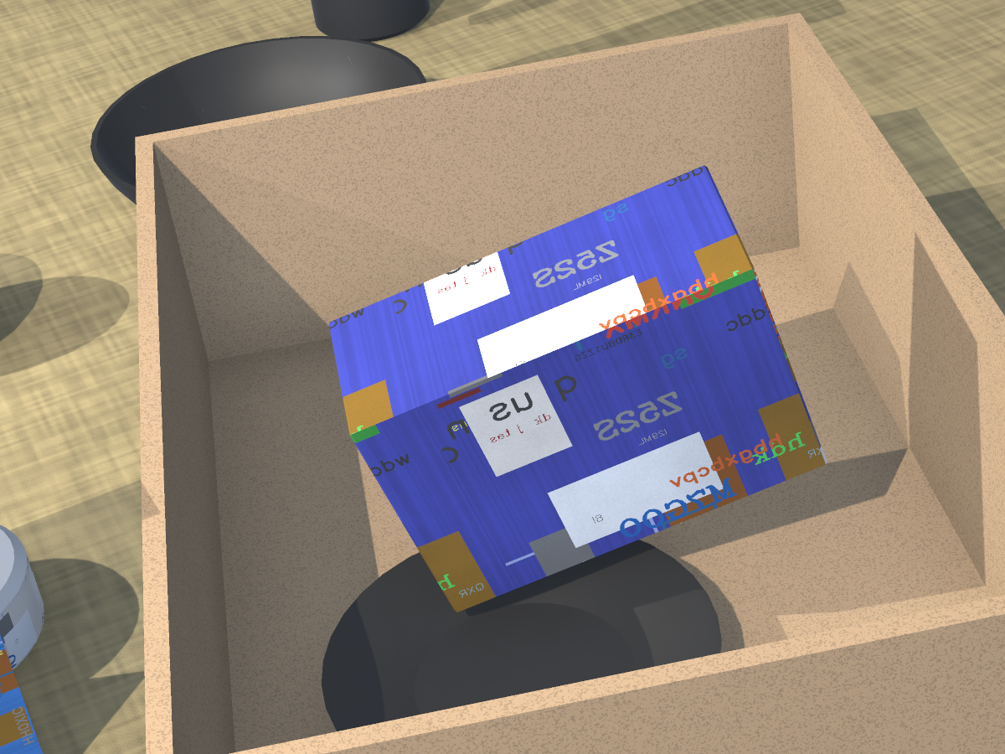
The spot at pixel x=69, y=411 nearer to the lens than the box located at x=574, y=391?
No.
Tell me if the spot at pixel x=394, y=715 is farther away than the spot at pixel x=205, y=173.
No.
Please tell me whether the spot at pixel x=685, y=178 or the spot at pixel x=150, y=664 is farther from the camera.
The spot at pixel x=685, y=178.
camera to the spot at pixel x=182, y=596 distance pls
68.0 cm.
